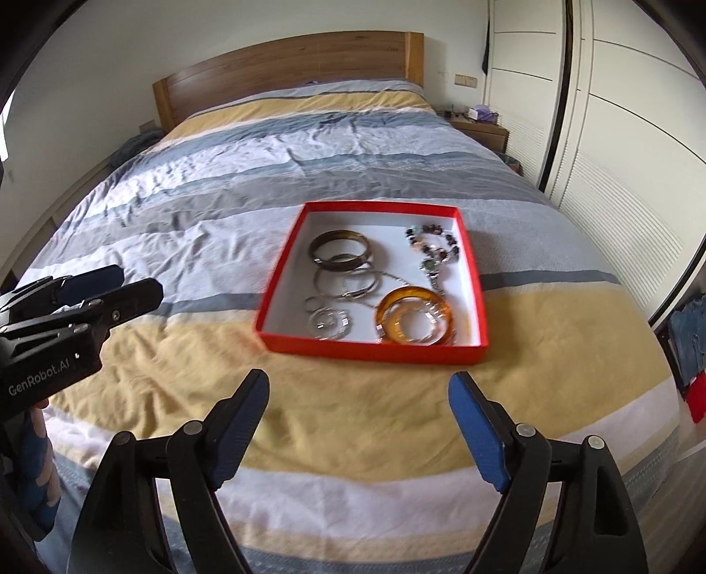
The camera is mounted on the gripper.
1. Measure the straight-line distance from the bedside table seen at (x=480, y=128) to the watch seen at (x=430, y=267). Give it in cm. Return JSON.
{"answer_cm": 155.9}
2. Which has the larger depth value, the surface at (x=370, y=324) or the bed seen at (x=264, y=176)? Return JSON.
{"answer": "bed seen at (x=264, y=176)"}
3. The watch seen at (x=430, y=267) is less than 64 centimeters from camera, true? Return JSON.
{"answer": true}
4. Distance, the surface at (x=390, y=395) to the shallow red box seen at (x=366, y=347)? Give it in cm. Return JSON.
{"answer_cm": 4.6}
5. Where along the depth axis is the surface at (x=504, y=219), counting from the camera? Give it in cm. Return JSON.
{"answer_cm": 37.7}
